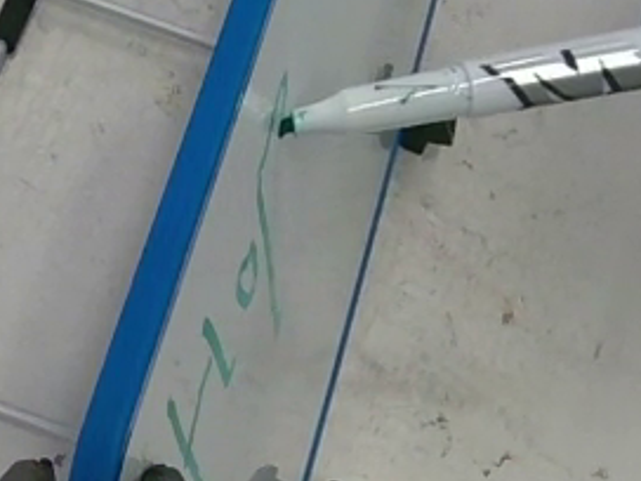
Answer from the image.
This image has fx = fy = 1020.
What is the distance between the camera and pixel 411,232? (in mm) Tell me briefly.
Pixel 411,232 sits about 409 mm away.

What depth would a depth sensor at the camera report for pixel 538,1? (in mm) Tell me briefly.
Its depth is about 481 mm.

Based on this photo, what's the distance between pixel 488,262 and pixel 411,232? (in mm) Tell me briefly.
They're about 35 mm apart.

